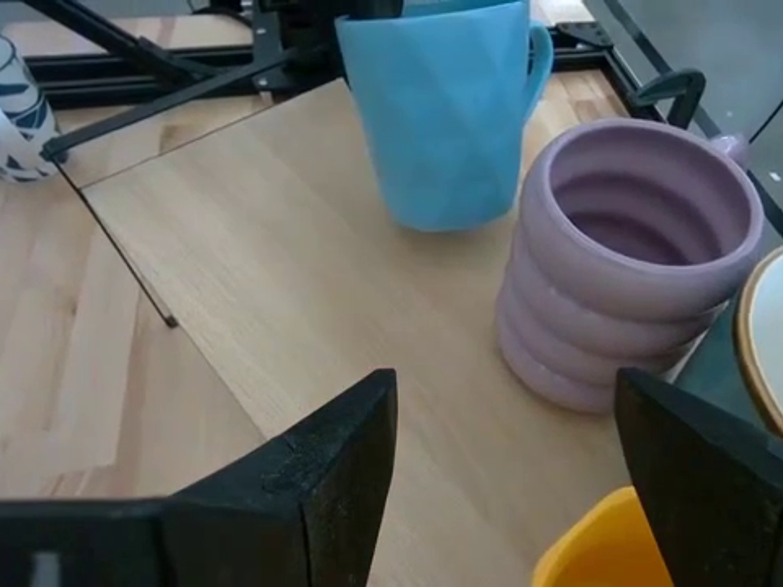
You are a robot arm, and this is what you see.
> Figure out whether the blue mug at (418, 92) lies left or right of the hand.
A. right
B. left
B. left
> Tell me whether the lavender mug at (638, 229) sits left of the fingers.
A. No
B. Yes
A. No
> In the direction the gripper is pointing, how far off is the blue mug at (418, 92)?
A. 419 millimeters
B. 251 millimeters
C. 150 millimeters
C. 150 millimeters
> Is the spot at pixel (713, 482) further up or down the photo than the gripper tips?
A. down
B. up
A. down
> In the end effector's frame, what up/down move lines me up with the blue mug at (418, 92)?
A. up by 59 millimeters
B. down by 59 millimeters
A. up by 59 millimeters
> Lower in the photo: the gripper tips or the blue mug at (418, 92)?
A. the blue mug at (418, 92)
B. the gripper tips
B. the gripper tips
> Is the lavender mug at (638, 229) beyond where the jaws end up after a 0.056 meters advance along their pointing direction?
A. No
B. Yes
B. Yes
